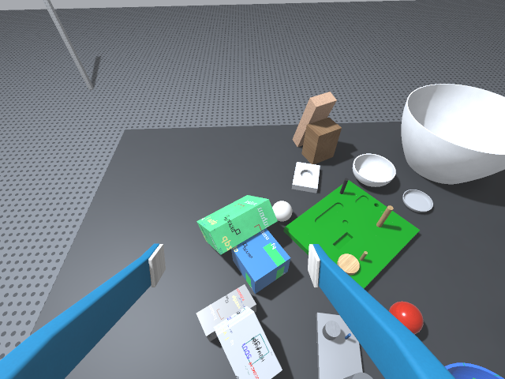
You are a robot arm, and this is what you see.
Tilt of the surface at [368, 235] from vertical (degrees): 90
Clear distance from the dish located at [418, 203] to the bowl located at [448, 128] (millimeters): 48
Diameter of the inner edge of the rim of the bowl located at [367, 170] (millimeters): 88
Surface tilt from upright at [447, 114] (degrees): 21
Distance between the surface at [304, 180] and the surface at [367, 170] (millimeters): 161
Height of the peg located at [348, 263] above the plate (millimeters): 8
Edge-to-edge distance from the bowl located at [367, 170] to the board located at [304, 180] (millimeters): 74
